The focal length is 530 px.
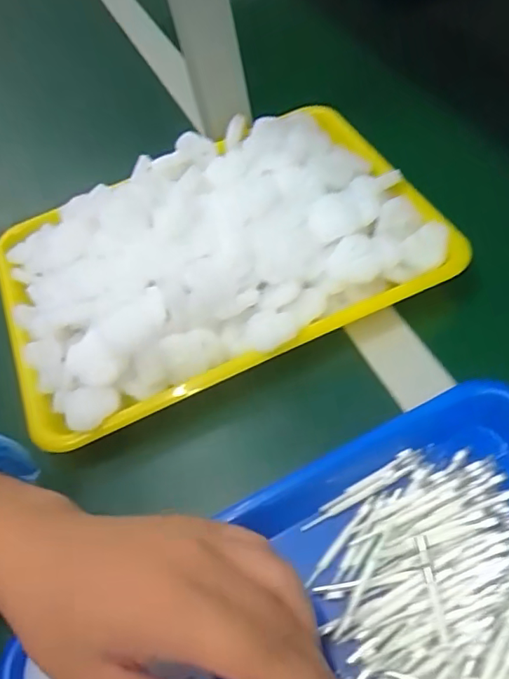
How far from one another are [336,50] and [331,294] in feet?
2.345

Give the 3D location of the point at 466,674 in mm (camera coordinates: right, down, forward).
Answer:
(100, 158, 236)

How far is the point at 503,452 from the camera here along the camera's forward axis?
0.305 m

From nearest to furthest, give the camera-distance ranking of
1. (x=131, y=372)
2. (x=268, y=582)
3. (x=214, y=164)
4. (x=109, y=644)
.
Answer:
(x=109, y=644) → (x=268, y=582) → (x=131, y=372) → (x=214, y=164)

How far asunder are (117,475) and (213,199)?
0.216m

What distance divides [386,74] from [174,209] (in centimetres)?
73.3

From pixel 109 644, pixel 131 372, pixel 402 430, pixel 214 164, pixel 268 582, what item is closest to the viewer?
pixel 109 644

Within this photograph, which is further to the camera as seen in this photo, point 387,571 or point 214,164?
point 214,164

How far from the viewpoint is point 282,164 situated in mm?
425

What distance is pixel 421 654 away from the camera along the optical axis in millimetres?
249

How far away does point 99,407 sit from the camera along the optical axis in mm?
372

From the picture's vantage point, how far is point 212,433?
15.06 inches

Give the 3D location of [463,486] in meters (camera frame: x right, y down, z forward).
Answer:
(0.118, 0.083, 0.293)

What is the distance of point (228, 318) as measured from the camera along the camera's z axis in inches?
14.79

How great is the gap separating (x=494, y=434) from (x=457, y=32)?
0.810 metres

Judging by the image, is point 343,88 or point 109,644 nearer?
point 109,644

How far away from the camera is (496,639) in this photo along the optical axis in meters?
0.243

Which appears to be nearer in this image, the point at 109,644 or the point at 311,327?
the point at 109,644

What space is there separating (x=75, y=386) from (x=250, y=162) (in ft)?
0.721

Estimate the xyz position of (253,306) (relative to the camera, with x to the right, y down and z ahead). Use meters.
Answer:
(-0.001, -0.023, 0.381)

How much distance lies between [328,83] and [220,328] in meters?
0.810

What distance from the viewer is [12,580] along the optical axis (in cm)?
23.0

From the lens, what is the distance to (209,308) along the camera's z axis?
1.229 feet
